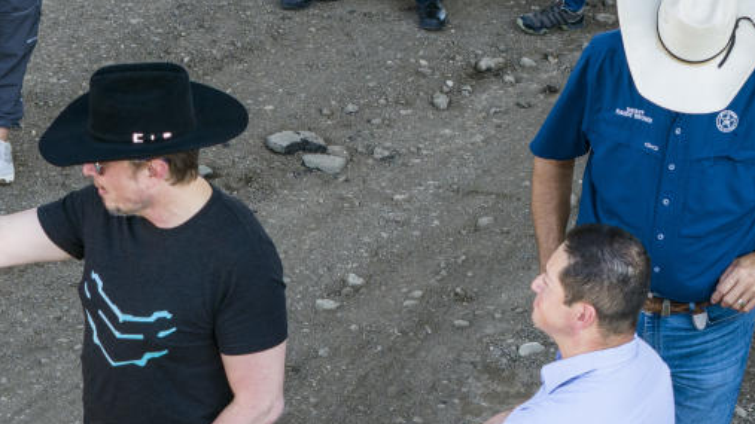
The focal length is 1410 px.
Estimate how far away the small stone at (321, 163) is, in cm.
790.4
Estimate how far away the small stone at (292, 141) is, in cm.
803.1
